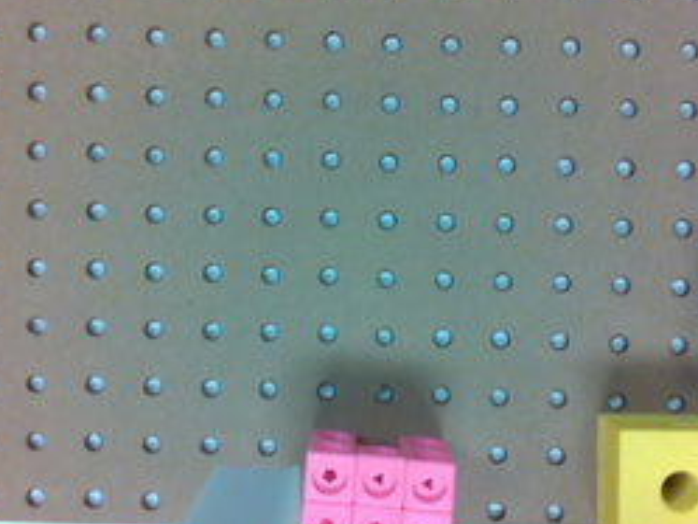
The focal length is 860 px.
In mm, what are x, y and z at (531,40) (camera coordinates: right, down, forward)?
(77, -93, 366)

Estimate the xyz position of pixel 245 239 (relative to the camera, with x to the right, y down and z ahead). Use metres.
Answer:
(-0.044, -0.010, 0.367)

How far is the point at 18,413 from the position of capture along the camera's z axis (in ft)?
1.210

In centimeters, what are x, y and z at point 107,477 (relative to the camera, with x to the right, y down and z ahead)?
(-10.4, 9.3, 37.0)

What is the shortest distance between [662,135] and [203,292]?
0.206 metres

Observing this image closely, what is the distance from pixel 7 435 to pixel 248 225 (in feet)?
0.450

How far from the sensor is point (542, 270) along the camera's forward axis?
36.8 cm

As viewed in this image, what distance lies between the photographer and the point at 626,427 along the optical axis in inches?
13.60

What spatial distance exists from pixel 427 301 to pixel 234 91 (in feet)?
0.399

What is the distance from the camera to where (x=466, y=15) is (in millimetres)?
365

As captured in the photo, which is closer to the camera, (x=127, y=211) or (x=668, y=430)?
(x=668, y=430)

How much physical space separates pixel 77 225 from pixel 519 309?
0.192 m

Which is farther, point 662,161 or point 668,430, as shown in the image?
point 662,161

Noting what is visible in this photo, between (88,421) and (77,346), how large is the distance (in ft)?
0.108

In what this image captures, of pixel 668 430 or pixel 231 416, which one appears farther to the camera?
pixel 231 416

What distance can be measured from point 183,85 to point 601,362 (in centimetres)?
21.3

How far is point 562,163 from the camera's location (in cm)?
36.9

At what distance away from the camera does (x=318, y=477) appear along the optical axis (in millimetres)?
332

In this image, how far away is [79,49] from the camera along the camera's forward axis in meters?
0.364

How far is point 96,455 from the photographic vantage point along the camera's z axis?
1.213 feet

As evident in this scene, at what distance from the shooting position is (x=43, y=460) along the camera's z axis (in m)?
0.370
